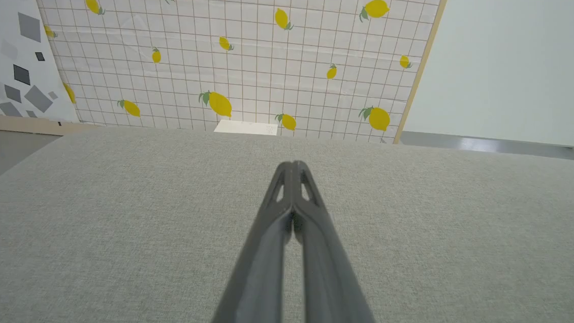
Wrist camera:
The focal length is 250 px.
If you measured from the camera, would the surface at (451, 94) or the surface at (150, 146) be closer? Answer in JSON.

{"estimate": "surface at (150, 146)"}

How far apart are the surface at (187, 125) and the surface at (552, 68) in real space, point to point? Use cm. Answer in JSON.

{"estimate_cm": 146.7}

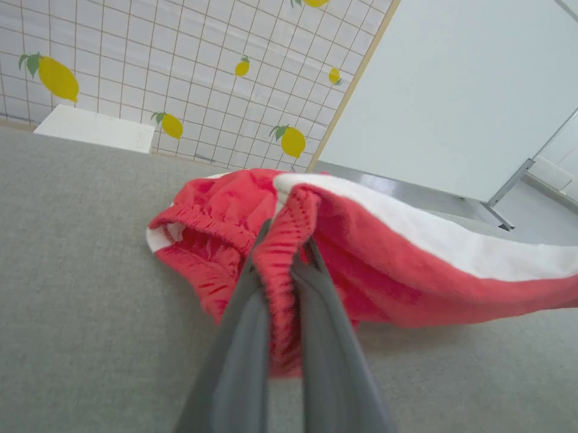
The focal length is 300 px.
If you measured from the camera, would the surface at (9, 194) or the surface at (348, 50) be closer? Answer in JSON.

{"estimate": "surface at (9, 194)"}

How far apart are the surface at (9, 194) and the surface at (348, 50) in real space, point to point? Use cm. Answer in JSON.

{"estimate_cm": 73.4}

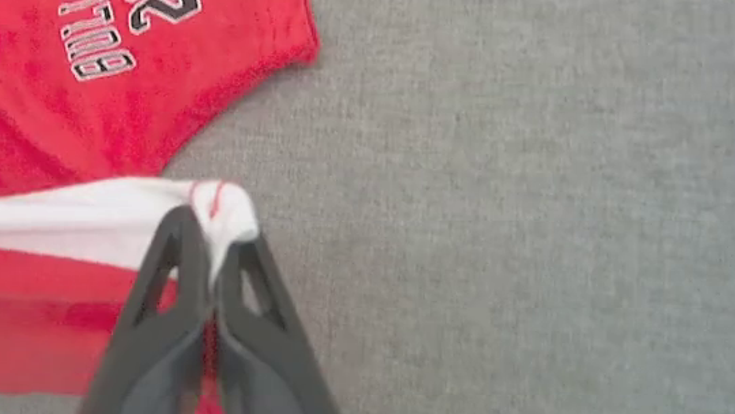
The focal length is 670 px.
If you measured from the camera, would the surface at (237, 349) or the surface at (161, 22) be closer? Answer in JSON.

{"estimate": "surface at (237, 349)"}

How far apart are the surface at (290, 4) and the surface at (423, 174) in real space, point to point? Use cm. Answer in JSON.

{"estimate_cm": 7.8}

